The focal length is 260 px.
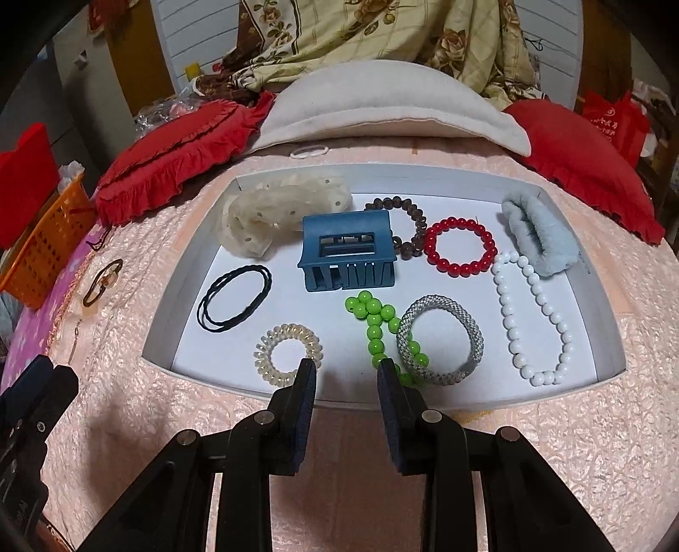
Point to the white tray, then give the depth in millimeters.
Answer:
[161,327], 157 millimeters

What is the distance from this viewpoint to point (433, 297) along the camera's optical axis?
0.562 ft

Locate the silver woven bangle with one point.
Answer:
[441, 336]

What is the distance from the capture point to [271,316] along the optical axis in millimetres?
180

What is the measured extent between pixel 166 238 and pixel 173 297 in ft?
0.405

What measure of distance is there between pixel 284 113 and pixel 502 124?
30.0 centimetres

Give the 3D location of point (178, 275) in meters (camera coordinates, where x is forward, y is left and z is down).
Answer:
(0.178, 0.129, -0.021)

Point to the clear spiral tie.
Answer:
(288,355)

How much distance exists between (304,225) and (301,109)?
22.9 centimetres

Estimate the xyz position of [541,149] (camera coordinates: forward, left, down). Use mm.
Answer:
(268, -314, -239)

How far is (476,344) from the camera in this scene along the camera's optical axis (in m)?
0.151

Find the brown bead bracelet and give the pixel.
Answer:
(403,229)

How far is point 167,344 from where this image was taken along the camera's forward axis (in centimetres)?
16.2

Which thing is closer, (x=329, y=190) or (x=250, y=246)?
(x=250, y=246)

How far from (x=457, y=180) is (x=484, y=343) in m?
0.169

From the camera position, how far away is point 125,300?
0.683ft

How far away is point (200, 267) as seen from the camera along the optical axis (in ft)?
0.665

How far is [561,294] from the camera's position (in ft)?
0.537

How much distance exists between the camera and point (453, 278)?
0.598 ft

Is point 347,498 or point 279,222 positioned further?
point 279,222

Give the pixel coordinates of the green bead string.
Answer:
(375, 327)

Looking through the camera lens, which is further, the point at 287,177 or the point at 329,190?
the point at 287,177
